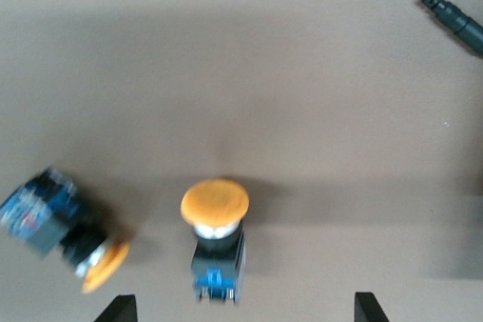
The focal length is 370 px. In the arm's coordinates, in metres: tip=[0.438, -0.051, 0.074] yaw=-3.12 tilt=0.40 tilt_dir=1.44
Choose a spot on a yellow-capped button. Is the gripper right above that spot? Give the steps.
Yellow-capped button: pixel (216, 203)
Going straight down, the gripper lands at: (263, 194)
Offset right in the picture ≈ -0.025 m
Offset up in the picture ≈ 0.012 m (measured in the arm's xy plane; from this camera angle, the point appears below the landing spot)
Picture right, in the arm's axes = (cos(yaw), sin(yaw)) = (cos(-3.12), sin(-3.12)) = (-1.000, -0.022)
Picture up, in the arm's axes = (-sin(yaw), cos(yaw)) = (0.022, -1.000)
Move = offset right * picture right + offset up * picture up = -0.025 * (-1.000, -0.022) + 0.012 * (0.022, -1.000) = (0.025, -0.011) m
New position = tip + move = (0.438, -0.051) + (0.025, -0.011) = (0.463, -0.062) m
Distance to move = sqrt(0.025^2 + (-0.011)^2) = 0.027 m
Lined up (within 0.02 m)? 0.027 >= 0.02, so no
